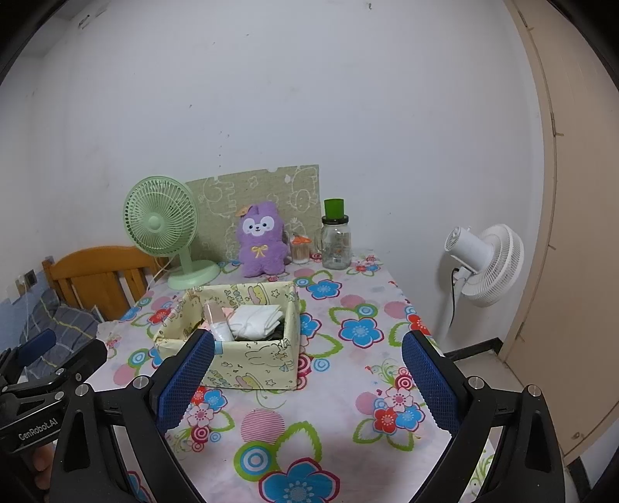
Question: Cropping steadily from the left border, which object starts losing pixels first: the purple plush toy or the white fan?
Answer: the purple plush toy

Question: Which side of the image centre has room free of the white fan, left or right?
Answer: left

